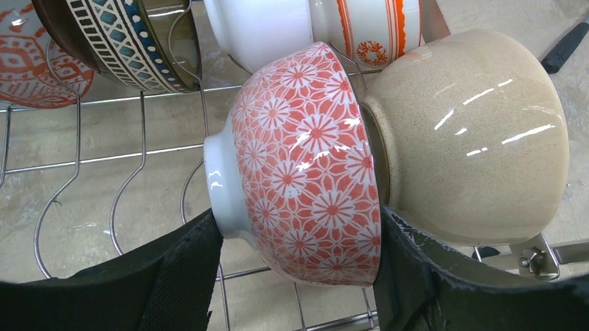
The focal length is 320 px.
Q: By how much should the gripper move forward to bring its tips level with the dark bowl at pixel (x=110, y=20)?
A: 60 mm.
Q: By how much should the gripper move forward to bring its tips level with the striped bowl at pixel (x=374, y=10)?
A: 97 mm.
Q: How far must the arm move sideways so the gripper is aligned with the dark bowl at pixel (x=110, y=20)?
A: Left by 86 mm.
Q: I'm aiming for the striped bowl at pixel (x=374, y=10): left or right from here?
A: Right.
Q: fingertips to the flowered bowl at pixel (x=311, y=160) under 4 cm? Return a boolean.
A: False
